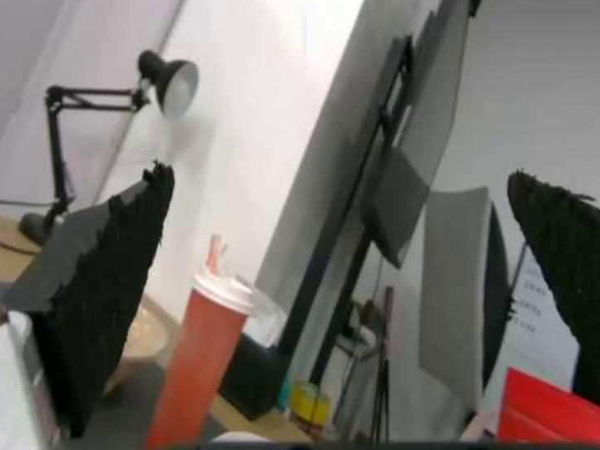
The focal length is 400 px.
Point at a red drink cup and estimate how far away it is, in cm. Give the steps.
Pixel: (219, 309)
Edge pixels: (171, 360), (223, 375)
Span in the image = √((223 − 171)² + (375 − 360)²) = 54 px
Real span ≈ 6.5 cm
Depth = focal length × real span / span in the image = 400 × 6.5 / 54 = 48.1 cm
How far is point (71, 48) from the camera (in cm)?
127.3
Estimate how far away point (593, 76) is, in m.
2.855
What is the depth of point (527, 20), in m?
3.076
